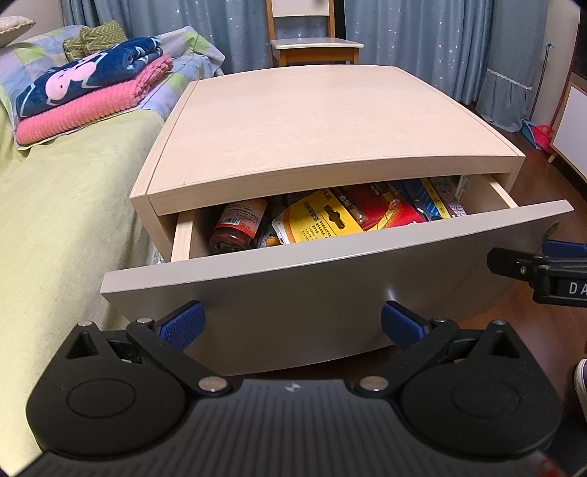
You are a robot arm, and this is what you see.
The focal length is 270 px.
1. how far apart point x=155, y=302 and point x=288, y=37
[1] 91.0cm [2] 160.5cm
[2] 160.5cm
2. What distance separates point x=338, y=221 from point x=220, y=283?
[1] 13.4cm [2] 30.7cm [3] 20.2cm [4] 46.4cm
[1] 13.4cm
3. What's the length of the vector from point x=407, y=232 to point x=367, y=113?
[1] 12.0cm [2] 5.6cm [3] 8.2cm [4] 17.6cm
[4] 17.6cm
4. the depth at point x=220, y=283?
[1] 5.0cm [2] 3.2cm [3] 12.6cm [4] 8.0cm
[3] 12.6cm
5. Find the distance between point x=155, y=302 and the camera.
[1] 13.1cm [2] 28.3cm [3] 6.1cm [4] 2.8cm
[1] 13.1cm
